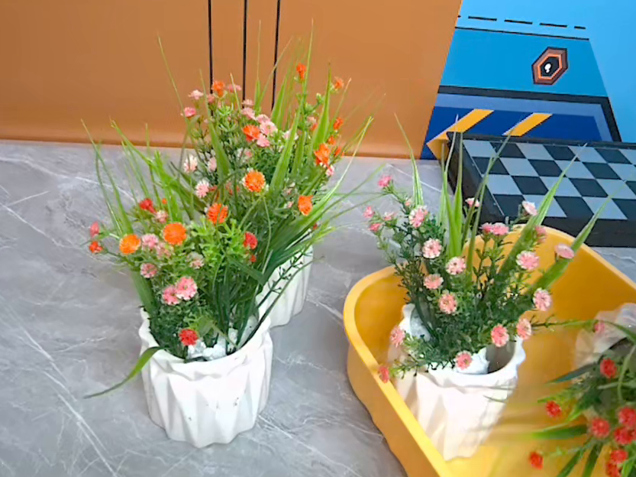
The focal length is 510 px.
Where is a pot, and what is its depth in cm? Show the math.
Position in the image: (206, 396)
Edge pixels: (148, 408), (270, 376)
Span in pixels = sqrt((270 - 148)^2 + (408 - 376)^2) = 126 px
Physical span ≈ 8.2 cm
Depth = focal length * physical span / span in pixels = 510 * 8.2 / 126 = 33.2 cm
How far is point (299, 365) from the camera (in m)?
0.412
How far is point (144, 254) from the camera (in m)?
0.247
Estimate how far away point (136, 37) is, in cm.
55.3
